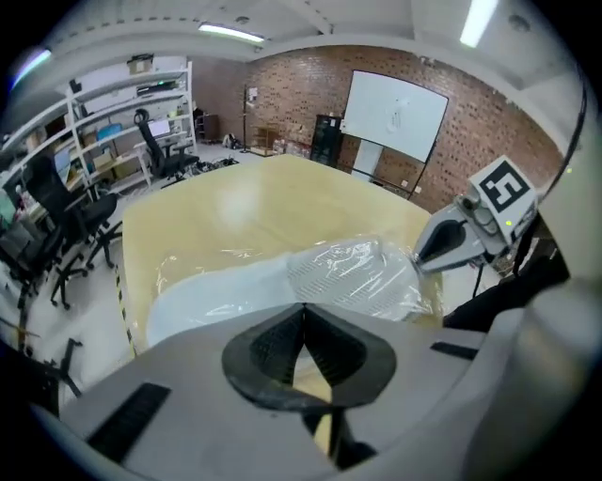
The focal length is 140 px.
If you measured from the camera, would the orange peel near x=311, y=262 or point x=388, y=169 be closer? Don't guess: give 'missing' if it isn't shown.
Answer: missing
